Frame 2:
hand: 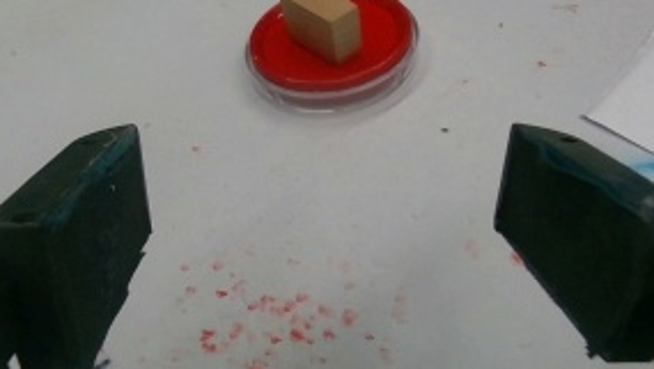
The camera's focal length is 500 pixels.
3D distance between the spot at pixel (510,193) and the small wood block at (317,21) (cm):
12.8
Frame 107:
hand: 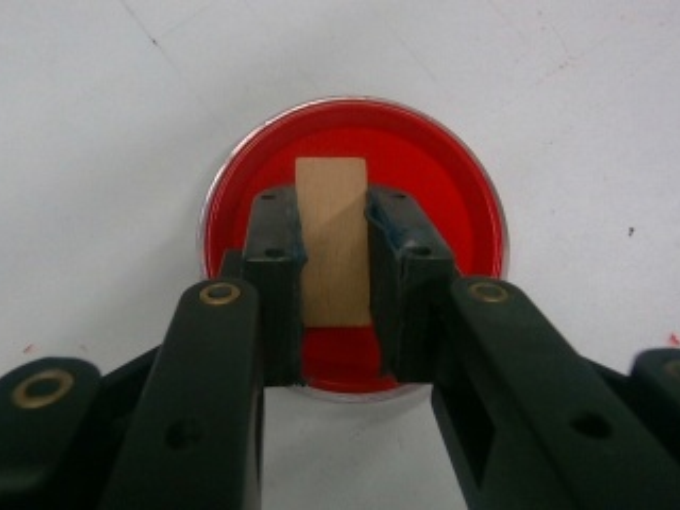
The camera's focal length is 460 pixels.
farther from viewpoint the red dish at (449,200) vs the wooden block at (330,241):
red dish
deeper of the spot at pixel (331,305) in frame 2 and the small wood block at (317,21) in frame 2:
small wood block at (317,21) in frame 2
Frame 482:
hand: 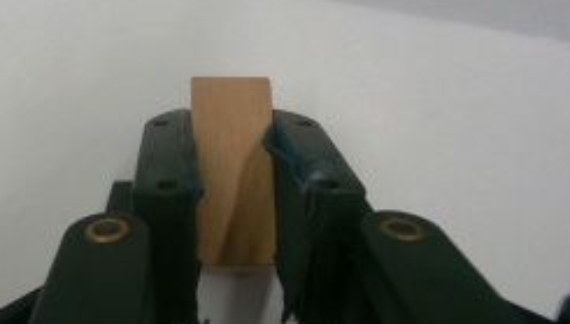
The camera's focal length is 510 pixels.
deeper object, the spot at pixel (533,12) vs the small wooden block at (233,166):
spot at pixel (533,12)
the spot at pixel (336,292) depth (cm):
8.8
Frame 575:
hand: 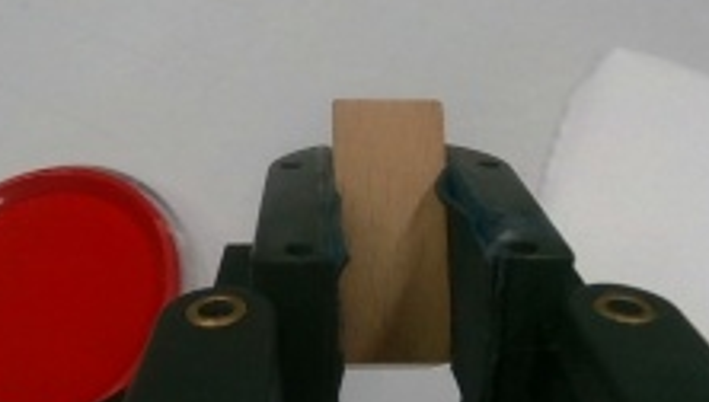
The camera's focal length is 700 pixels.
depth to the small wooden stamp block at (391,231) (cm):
10.4
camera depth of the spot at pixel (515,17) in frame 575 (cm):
22.2
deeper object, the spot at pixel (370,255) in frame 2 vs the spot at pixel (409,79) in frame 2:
spot at pixel (409,79) in frame 2
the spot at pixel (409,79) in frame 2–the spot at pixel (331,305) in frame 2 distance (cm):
11.4
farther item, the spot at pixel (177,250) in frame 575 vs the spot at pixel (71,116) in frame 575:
spot at pixel (71,116) in frame 575
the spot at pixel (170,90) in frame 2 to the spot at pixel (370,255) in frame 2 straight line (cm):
13.7
